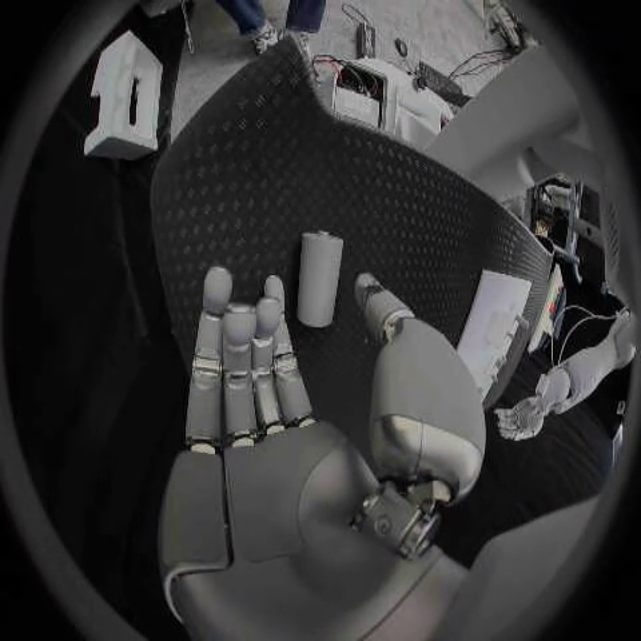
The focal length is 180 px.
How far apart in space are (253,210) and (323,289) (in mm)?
74

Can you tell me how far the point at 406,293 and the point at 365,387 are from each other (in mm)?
118

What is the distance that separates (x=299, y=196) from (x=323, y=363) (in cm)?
14.2

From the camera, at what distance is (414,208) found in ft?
0.508

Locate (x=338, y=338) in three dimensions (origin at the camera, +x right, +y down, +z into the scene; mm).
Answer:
(25, 17, 195)

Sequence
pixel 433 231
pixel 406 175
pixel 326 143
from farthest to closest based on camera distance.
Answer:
pixel 433 231 > pixel 406 175 > pixel 326 143

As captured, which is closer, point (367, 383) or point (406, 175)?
point (406, 175)

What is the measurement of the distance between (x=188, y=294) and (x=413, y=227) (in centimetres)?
22.4

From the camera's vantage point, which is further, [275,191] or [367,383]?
[367,383]

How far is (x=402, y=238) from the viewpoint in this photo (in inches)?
6.50

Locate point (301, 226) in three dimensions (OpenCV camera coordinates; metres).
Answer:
(-0.012, -0.061, 0.139)

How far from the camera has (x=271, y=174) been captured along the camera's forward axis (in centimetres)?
11.7

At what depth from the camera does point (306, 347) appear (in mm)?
190

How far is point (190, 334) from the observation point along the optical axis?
149 millimetres

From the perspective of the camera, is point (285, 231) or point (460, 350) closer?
point (285, 231)

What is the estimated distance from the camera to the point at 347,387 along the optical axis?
231 millimetres

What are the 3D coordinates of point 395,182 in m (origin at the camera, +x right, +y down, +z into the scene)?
(0.076, -0.103, 0.141)

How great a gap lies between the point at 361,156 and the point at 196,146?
0.430 ft

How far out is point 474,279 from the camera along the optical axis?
218 mm

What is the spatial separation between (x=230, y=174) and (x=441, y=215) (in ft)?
0.709

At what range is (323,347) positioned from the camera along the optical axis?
19.5 cm

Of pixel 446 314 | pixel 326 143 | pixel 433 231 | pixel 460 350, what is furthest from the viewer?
pixel 460 350

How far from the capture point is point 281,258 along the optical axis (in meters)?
0.146
